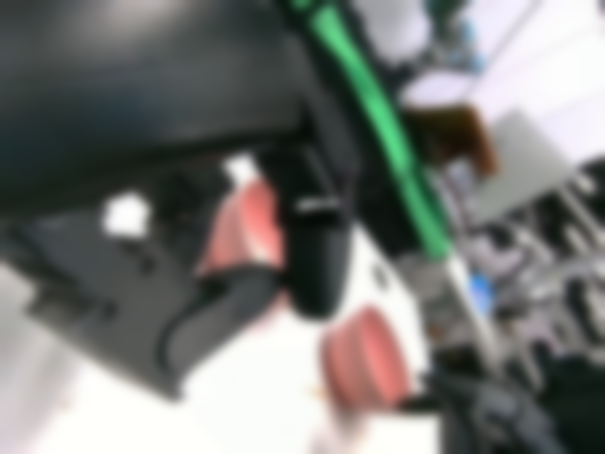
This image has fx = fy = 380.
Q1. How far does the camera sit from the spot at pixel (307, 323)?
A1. 0.40m.

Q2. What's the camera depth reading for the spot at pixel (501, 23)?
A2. 1.91m.

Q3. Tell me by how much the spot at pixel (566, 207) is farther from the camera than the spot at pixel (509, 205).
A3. 2.83m.

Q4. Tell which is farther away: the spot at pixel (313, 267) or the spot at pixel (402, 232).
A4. The spot at pixel (402, 232).

